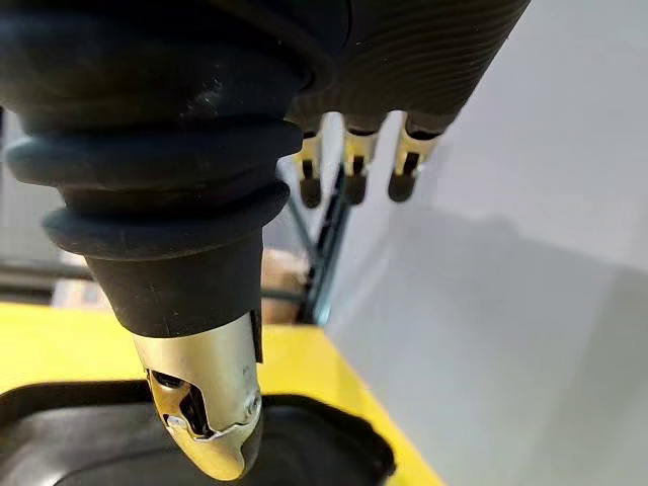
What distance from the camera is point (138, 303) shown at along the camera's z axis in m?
0.064

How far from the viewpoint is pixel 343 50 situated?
0.224 ft

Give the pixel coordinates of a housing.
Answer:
[80, 446]

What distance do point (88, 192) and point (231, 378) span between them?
5.6cm

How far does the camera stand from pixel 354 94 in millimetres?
85

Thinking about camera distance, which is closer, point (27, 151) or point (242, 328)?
point (27, 151)

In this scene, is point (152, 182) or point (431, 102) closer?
point (152, 182)

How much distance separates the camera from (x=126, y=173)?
0.047m

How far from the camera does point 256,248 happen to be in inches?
2.76

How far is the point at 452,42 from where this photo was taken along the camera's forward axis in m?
0.067

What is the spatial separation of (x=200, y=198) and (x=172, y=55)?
0.022m

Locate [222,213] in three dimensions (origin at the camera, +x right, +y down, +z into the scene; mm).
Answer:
(-18, -8, 58)

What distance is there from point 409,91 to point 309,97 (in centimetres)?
2.7

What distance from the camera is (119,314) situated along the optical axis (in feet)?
0.224

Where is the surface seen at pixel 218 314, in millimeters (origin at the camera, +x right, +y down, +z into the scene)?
(-22, 14, 70)

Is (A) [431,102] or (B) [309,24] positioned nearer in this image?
(B) [309,24]

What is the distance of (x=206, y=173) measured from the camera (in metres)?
0.051
